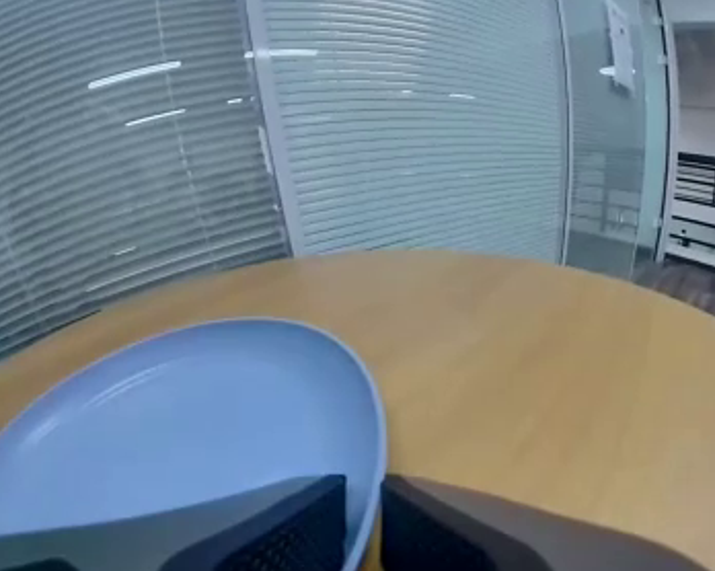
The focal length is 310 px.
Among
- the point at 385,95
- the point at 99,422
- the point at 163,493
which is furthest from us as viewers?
the point at 385,95

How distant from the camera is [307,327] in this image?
16.9cm

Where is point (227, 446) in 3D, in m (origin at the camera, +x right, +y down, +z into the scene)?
(-0.069, 0.082, 0.140)

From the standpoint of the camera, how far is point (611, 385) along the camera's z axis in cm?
15.0

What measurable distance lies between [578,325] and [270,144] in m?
0.582

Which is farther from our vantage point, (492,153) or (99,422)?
(492,153)

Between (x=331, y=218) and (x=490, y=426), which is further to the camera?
(x=331, y=218)

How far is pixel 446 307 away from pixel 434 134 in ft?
2.146

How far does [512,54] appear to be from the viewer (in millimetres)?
820

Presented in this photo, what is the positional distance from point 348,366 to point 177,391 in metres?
0.115

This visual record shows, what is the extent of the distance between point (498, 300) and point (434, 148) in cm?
63.3

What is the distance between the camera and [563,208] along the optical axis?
1.137 m

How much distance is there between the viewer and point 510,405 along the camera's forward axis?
0.503 ft

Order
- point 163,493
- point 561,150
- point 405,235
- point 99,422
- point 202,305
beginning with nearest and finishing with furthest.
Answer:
1. point 163,493
2. point 99,422
3. point 202,305
4. point 405,235
5. point 561,150

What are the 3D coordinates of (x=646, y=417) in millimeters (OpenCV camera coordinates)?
(158, 67, 121)

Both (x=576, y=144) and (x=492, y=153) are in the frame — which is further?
(x=576, y=144)

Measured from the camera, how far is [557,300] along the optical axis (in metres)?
0.257

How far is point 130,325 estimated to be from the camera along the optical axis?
0.376 meters

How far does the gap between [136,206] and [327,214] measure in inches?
15.28

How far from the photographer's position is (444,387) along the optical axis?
0.581ft

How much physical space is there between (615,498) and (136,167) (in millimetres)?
727

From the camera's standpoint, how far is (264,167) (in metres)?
0.613

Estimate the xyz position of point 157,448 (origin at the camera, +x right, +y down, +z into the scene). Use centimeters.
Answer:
(-11.4, 8.8, 14.1)
